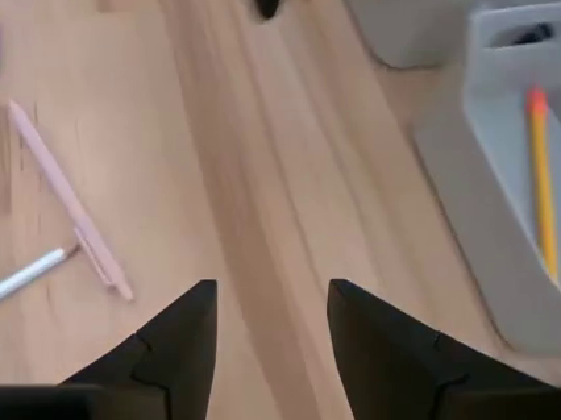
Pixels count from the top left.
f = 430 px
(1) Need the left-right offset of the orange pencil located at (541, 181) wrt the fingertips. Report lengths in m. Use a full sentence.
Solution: With respect to the gripper tips, the lateral displacement of the orange pencil located at (541, 181) is 0.196 m right.
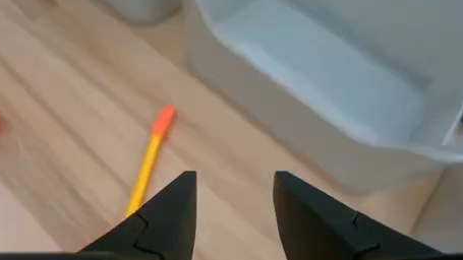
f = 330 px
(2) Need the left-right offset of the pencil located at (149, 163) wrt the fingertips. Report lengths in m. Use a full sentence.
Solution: With respect to the gripper tips, the lateral displacement of the pencil located at (149, 163) is 0.050 m left.
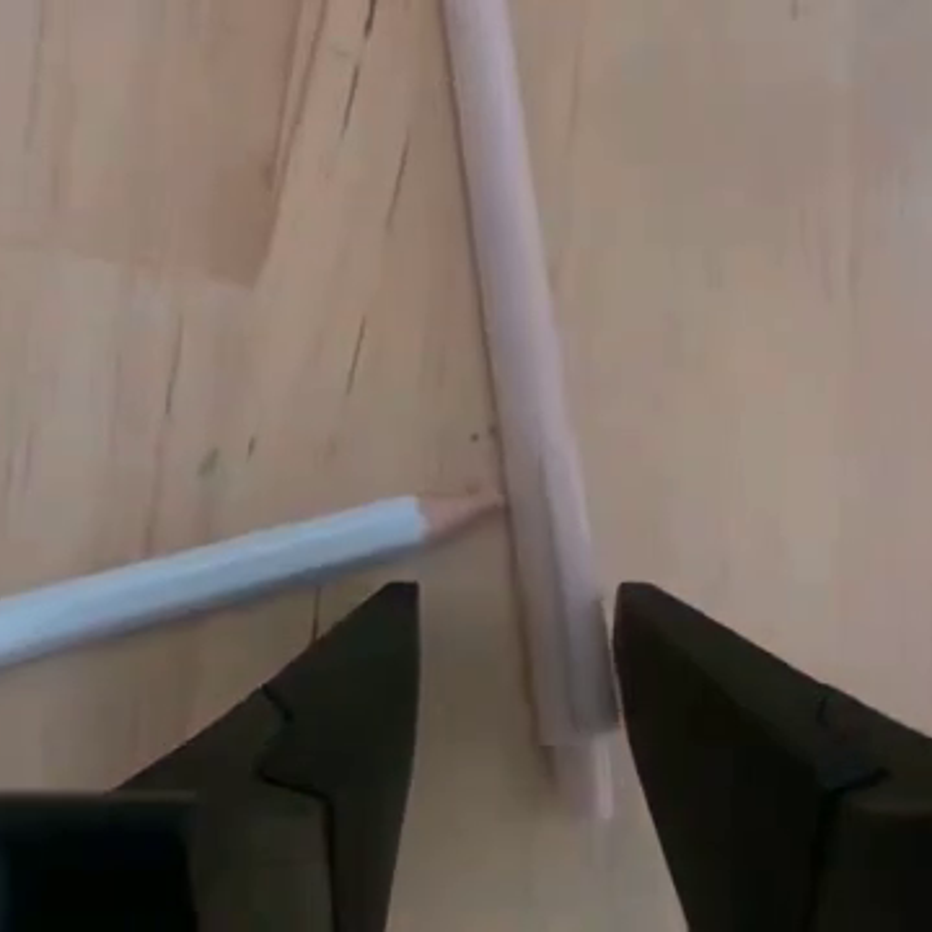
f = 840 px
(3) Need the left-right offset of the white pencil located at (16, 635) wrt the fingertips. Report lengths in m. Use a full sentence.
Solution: With respect to the gripper tips, the lateral displacement of the white pencil located at (16, 635) is 0.059 m left.
